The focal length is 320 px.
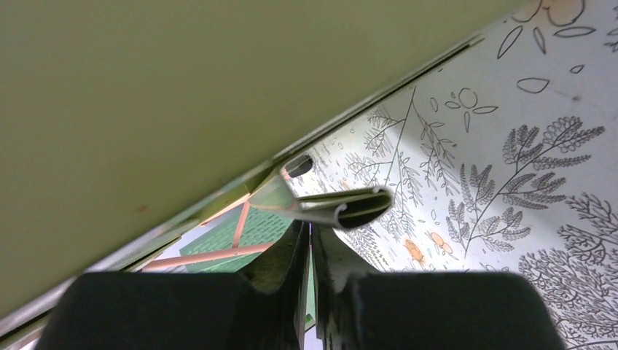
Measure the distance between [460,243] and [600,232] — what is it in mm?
78

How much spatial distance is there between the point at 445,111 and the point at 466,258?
0.094m

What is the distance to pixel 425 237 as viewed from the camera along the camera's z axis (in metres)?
0.206

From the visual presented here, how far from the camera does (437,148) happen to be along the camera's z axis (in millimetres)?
145

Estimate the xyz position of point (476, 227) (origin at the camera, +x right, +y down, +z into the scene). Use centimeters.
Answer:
(8.1, 2.4, 15.4)

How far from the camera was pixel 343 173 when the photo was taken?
0.893 ft

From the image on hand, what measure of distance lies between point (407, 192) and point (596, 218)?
0.100m

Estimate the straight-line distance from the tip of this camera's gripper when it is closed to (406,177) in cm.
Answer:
6.9

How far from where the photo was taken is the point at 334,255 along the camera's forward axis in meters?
0.091

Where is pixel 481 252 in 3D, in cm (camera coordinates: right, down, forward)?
(8.8, 3.8, 16.2)

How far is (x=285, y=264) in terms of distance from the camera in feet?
0.277

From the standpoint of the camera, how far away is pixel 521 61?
0.295 ft

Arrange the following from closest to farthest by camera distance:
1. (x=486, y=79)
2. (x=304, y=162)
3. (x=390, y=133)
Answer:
1. (x=486, y=79)
2. (x=390, y=133)
3. (x=304, y=162)

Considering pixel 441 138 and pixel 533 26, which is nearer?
pixel 533 26

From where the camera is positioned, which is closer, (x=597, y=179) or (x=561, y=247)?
(x=597, y=179)

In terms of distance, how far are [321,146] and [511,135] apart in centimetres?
18.6

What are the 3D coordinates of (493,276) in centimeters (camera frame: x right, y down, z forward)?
(2.0, 1.1, 3.4)

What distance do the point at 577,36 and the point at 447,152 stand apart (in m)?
0.069

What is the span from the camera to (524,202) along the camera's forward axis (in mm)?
119

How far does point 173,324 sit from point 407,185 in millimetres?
174

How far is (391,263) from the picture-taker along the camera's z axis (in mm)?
297

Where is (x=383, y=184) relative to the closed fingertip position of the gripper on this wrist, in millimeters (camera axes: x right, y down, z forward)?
(50, -14, 68)

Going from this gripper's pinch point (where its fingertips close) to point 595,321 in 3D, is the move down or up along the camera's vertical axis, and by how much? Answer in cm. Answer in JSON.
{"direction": "down", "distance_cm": 3.7}

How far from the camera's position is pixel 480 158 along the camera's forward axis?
0.412 ft

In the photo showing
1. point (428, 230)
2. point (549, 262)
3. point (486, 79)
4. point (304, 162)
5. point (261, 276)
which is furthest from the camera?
point (304, 162)

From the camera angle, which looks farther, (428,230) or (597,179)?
(428,230)

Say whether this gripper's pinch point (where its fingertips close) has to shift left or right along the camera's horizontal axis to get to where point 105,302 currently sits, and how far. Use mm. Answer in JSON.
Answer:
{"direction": "left", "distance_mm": 20}
